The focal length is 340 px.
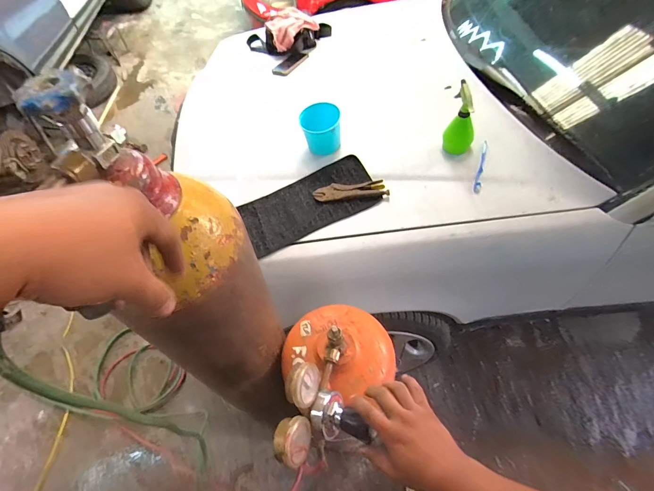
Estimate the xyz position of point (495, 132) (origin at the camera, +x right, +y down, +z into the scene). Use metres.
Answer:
(0.455, -0.305, 0.916)

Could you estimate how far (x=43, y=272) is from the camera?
188mm

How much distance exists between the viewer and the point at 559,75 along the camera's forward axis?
4.954 feet

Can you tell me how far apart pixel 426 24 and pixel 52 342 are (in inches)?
83.71

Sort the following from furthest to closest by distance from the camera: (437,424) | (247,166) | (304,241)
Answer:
(247,166), (304,241), (437,424)

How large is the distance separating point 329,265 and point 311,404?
0.46m

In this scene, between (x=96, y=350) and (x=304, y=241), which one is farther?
(x=96, y=350)

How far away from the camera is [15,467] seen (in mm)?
1311

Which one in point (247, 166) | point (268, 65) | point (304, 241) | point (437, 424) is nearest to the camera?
point (437, 424)

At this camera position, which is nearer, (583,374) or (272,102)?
(272,102)

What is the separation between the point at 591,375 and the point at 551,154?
117.6 cm

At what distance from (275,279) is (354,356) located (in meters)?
0.35

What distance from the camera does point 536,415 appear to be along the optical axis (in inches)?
55.50

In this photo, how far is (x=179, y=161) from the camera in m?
1.16

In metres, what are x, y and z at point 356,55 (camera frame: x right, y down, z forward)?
(0.106, -0.680, 1.219)

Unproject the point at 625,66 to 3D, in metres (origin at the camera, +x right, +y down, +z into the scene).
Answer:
(0.922, -0.552, 1.049)

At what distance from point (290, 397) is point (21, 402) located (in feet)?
5.08

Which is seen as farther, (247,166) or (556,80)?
(556,80)

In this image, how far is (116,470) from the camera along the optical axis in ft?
4.25

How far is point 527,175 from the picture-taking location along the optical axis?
879 mm

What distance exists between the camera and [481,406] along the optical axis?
1.42 m

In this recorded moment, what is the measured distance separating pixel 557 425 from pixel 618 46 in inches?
56.01

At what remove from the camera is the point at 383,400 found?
20.40 inches
